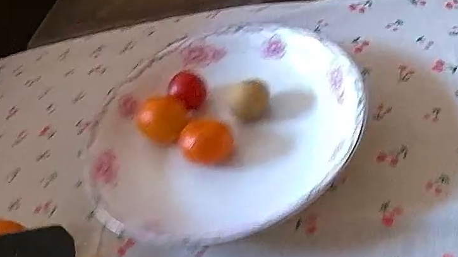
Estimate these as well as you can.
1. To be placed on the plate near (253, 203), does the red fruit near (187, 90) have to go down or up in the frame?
down
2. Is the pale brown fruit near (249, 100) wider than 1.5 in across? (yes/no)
no
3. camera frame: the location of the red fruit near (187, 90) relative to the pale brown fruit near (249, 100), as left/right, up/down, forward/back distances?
left: 1.7 in / up: 0.4 in / forward: 0.6 in
